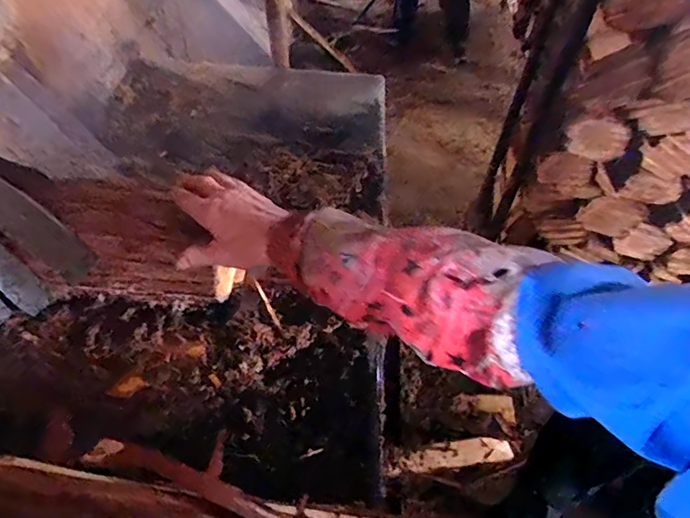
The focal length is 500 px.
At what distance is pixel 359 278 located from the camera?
1.462 feet

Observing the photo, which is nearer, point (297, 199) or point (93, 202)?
point (93, 202)

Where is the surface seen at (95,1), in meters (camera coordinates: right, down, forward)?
(-0.450, -0.463, 0.893)

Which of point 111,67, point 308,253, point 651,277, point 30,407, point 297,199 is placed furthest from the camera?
point 651,277

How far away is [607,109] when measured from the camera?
103.0 cm

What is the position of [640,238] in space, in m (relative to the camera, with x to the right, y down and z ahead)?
(0.731, -0.052, 1.230)

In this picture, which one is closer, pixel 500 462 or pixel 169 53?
pixel 500 462

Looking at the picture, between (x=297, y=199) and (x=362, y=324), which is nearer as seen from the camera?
(x=362, y=324)

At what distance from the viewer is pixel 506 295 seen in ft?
1.248

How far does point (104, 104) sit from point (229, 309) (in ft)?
1.775

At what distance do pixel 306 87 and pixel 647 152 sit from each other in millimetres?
747

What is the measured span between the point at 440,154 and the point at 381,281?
221.5 cm

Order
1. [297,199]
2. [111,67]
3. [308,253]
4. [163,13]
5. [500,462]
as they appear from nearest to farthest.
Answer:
[308,253] → [297,199] → [111,67] → [500,462] → [163,13]

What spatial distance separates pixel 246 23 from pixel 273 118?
57.84 inches

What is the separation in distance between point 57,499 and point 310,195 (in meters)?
0.545

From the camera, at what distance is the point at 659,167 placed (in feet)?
3.533

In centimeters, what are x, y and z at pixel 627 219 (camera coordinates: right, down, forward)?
(68.9, -9.6, 121.1)

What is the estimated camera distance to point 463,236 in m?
0.425

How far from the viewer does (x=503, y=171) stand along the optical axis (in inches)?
63.19

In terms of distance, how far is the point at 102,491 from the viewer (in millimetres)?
466

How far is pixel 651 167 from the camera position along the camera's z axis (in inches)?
42.65

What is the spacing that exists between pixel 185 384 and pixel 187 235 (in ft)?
0.580

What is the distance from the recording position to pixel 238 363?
611 millimetres
